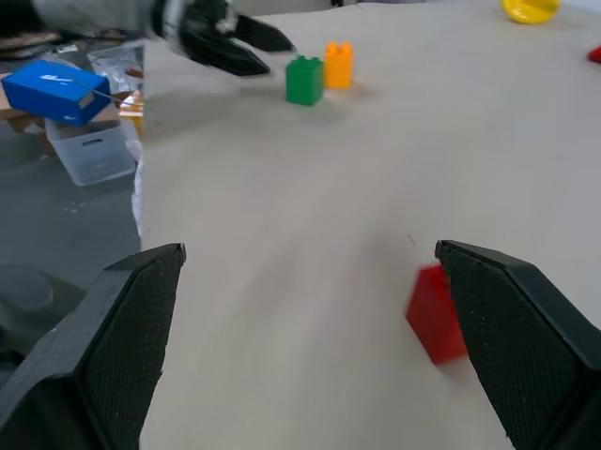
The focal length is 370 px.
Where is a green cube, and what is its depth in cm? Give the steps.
Pixel: (303, 72)
Endpoints: (305, 57), (305, 104)
Size in the image = 104 - 57 = 47 px
Actual size ≈ 4.5 cm
Distance = focal length · actual size / size in the image = 370 · 4.5 / 47 = 35.4 cm
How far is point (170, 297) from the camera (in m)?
0.09
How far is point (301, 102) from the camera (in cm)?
37.8
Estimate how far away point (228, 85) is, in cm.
42.5
